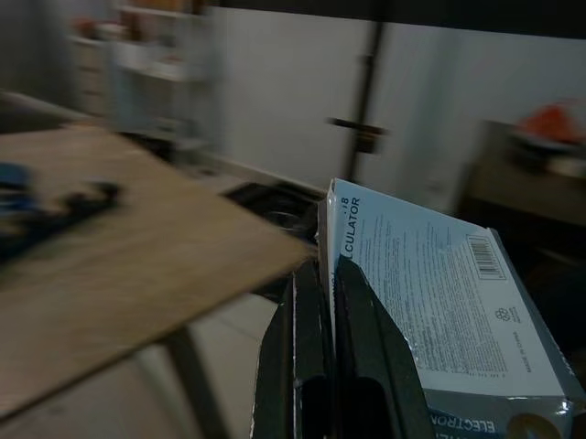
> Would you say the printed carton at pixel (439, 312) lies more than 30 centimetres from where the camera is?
no
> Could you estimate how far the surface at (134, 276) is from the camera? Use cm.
37.1 centimetres
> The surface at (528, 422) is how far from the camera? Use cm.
10.4 centimetres
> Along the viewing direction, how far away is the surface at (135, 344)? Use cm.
29.6 centimetres
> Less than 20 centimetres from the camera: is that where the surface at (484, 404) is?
yes
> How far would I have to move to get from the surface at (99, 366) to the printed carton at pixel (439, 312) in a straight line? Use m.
0.258 metres
